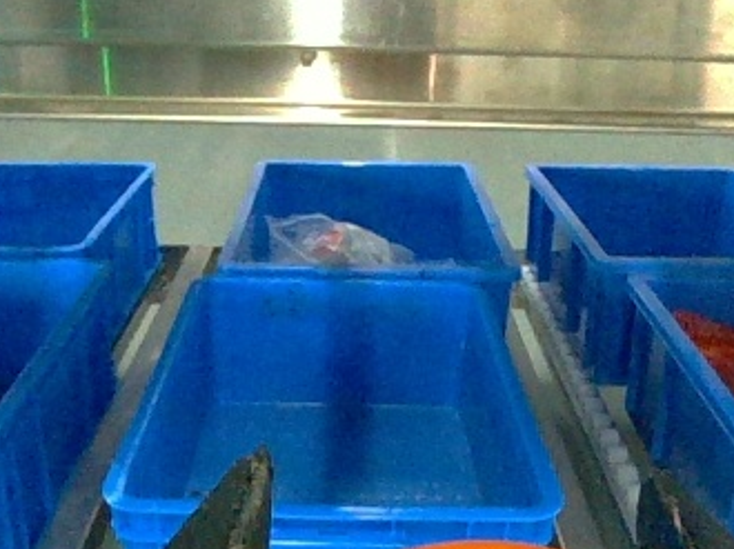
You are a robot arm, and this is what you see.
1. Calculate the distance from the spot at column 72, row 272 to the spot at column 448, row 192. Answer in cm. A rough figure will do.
64 centimetres
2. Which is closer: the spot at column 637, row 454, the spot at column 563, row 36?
the spot at column 563, row 36
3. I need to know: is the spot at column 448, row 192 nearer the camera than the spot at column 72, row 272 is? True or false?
false
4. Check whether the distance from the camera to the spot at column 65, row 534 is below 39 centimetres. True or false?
false
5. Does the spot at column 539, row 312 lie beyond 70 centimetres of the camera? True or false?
true
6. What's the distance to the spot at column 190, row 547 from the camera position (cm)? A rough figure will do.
9 centimetres
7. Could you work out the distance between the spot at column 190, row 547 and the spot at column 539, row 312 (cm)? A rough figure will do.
122 centimetres
